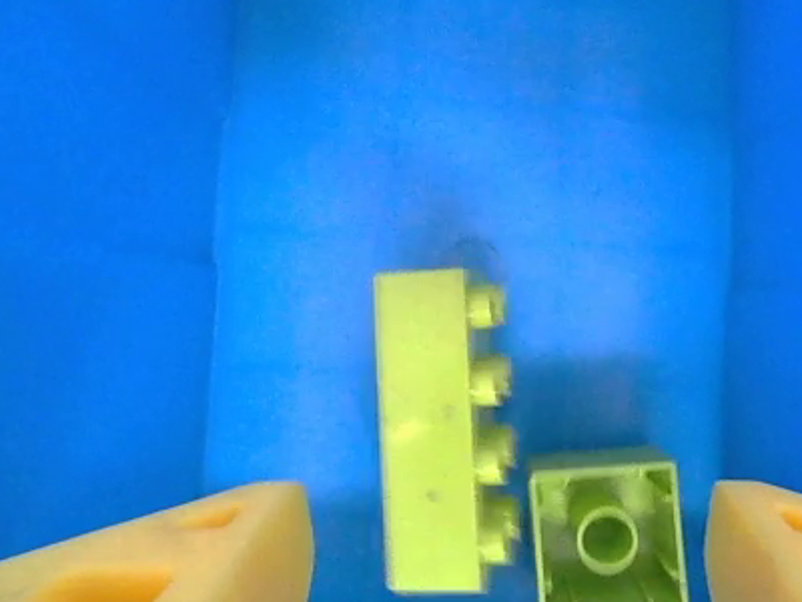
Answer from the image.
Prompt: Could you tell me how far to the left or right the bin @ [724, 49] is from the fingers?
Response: 5.5 cm right

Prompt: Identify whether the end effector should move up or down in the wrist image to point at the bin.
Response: Up

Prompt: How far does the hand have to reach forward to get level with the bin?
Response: 13.3 cm

